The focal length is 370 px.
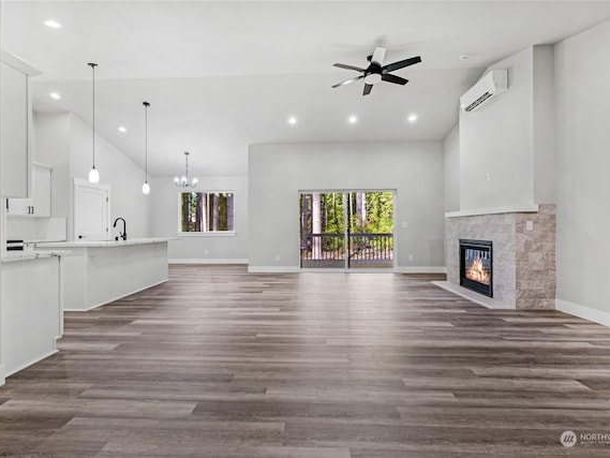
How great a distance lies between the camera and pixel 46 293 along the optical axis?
291 centimetres

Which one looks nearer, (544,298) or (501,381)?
(501,381)

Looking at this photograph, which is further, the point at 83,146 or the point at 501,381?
the point at 83,146

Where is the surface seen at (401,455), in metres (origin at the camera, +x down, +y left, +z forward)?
(1.00, -0.43, 1.65)

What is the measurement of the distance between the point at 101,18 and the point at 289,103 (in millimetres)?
3845

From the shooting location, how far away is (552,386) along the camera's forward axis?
2.35 m

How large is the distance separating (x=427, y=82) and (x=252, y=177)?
4.36m

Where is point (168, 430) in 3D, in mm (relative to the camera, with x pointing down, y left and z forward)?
(998, 675, 1819)

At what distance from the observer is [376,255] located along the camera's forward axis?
903 centimetres

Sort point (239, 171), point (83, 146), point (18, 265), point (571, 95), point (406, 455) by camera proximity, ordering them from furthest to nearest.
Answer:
1. point (239, 171)
2. point (83, 146)
3. point (571, 95)
4. point (18, 265)
5. point (406, 455)

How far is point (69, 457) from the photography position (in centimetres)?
160

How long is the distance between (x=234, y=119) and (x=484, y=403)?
7040 millimetres

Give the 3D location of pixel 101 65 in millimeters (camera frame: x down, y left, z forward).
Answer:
(-2349, 2936, 5268)

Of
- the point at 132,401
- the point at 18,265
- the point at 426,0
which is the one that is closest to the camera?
the point at 132,401

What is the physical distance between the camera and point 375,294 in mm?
5709

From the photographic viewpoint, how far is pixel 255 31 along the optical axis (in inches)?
165

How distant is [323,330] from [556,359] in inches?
74.8

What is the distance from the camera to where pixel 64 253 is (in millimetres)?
3085

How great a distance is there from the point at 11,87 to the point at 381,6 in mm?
3328

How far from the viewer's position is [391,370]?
262 cm

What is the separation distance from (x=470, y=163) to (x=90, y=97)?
709 centimetres

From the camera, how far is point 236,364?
272cm

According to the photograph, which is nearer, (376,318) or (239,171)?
(376,318)
